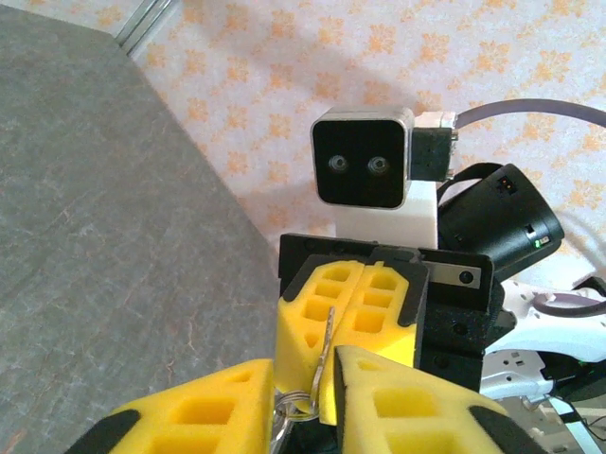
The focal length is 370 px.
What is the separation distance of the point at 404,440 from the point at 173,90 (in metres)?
0.862

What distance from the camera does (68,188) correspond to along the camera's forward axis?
46.2 centimetres

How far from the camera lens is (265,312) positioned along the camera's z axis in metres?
0.645

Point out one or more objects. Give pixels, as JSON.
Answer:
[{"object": "small wire ring", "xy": [295, 406]}]

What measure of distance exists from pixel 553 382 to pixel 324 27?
65.0 cm

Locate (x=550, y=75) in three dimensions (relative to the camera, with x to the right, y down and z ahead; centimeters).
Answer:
(41.4, -25.1, 60.6)

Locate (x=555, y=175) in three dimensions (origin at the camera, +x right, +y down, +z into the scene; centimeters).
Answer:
(45.1, -9.2, 64.8)

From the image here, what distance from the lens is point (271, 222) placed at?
2.682 feet

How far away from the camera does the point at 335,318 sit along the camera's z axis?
0.128 metres

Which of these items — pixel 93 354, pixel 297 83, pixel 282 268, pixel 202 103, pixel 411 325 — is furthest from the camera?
pixel 202 103

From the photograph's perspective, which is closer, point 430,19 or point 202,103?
point 430,19

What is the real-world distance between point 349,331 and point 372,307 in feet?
0.047

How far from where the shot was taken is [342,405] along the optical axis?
0.078 meters

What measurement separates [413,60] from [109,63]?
556 millimetres

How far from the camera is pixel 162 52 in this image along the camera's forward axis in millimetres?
784

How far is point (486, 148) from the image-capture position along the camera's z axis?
2.191ft

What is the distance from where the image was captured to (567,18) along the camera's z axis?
58.3 cm

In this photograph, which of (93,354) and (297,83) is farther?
(297,83)
